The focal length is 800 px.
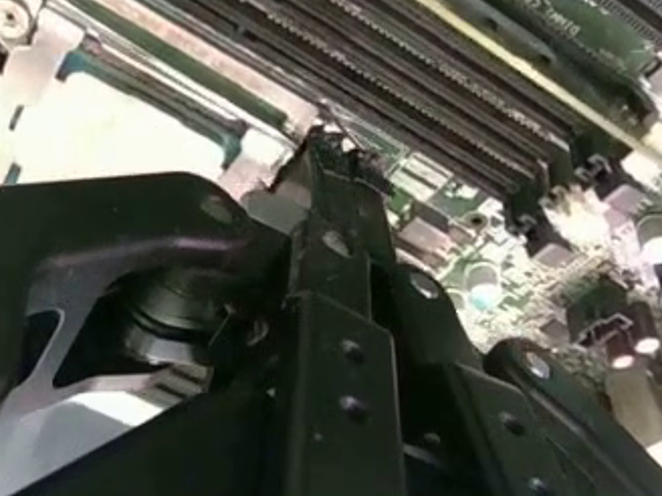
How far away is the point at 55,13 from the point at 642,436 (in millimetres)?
172

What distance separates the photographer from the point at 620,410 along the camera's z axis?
21.7 centimetres

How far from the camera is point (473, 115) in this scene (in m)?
0.171

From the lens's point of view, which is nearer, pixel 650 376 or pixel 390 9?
pixel 390 9

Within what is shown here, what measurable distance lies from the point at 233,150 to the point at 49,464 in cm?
11.4

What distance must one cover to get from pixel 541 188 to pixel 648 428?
75mm

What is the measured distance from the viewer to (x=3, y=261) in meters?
0.079

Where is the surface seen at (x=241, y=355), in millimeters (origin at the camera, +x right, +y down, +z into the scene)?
(-12, 15, 109)

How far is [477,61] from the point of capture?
0.522ft

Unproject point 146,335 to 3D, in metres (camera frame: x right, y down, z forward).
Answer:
(-0.025, 0.012, 0.107)

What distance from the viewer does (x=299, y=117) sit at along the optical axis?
0.575 ft

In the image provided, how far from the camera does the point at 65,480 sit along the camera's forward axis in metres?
0.067

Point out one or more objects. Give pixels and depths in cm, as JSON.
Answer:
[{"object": "cover", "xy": [11, 67], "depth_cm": 16.4}]

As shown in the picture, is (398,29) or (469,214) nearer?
(398,29)

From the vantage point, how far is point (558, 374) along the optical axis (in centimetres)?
12.1

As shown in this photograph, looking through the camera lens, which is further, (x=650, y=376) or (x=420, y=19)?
(x=650, y=376)

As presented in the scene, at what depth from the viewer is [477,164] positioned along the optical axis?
0.578ft
